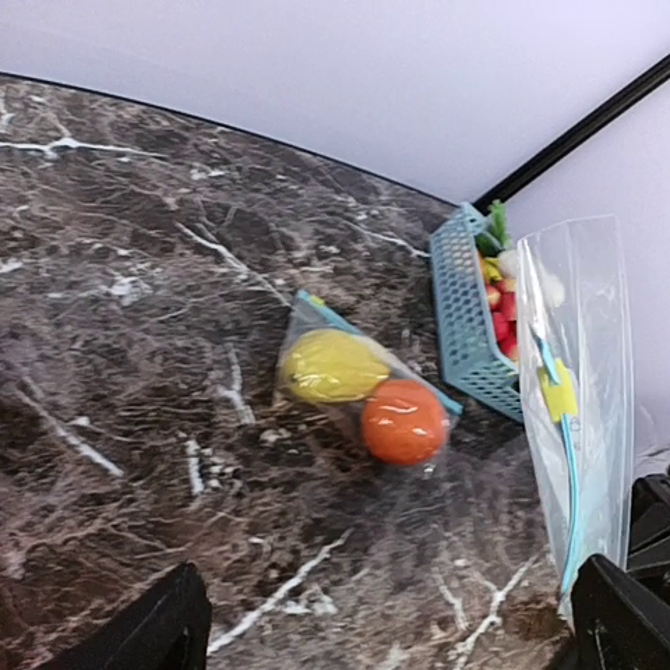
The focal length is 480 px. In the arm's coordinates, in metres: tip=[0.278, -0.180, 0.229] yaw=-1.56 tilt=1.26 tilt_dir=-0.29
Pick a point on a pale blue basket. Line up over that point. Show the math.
Pale blue basket: at (475, 366)
Going straight down, the gripper lands at: (131, 622)
Offset right in the picture: about 0.281 m
Offset up in the picture: about 0.303 m
Picture right, in the arm's axes = (cos(yaw), sin(yaw)) = (cos(-1.56), sin(-1.56)) = (0.011, -1.000)
Picture up, in the arm's axes = (-sin(yaw), cos(yaw)) = (1.000, 0.011)
Move = offset right * picture right + offset up * picture up = 0.281 * (0.011, -1.000) + 0.303 * (1.000, 0.011) = (0.306, -0.278) m
New position = tip + move = (0.278, -0.180) + (0.306, -0.278) = (0.584, -0.458) m
Distance to move = sqrt(0.306^2 + (-0.278)^2) = 0.413 m
Lined up to begin with (within 0.02 m)? 0.413 >= 0.02, so no
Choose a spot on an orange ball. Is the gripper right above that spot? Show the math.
Orange ball: at (404, 418)
Going straight down, the gripper lands at: (131, 622)
Offset right in the picture: about 0.162 m
Offset up in the picture: about 0.185 m
Picture right, in the arm's axes = (cos(yaw), sin(yaw)) = (cos(-1.56), sin(-1.56)) = (0.011, -1.000)
Picture up, in the arm's axes = (-sin(yaw), cos(yaw)) = (1.000, 0.011)
Move = offset right * picture right + offset up * picture up = 0.162 * (0.011, -1.000) + 0.185 * (1.000, 0.011) = (0.187, -0.160) m
New position = tip + move = (0.278, -0.180) + (0.187, -0.160) = (0.465, -0.340) m
Distance to move = sqrt(0.187^2 + (-0.160)^2) = 0.246 m
Lined up (within 0.02 m)? 0.246 >= 0.02, so no
